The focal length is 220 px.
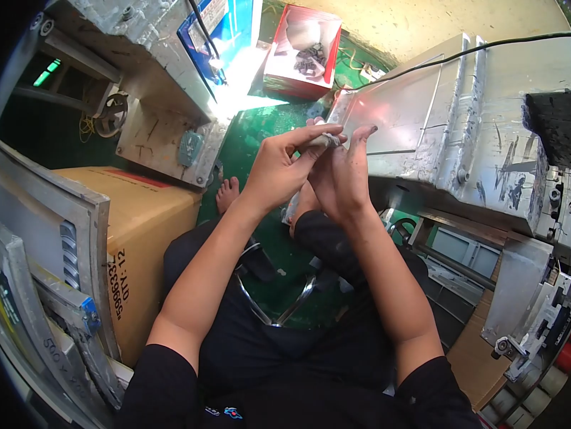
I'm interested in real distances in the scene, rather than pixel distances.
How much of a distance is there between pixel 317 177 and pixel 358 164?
8.0 centimetres

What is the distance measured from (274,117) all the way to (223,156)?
0.250 metres

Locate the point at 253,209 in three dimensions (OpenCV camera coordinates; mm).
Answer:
(-39, -6, 269)

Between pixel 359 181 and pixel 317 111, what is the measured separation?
0.709m

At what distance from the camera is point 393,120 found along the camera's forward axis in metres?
0.676

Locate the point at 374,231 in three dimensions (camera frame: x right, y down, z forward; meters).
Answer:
(0.114, 0.022, 0.263)

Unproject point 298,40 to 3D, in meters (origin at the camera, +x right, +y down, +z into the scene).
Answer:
(0.032, -0.670, 0.651)

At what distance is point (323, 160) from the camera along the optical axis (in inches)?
11.50

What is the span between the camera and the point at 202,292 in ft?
0.909

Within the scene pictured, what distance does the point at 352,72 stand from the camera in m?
0.793

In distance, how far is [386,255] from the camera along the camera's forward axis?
0.266 meters

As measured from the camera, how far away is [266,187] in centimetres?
26.1

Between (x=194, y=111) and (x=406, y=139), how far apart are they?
617 millimetres

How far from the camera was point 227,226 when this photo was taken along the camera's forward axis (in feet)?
0.903

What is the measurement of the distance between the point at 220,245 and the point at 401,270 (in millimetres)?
248

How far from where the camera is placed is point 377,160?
0.399m

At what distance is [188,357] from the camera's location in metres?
0.233
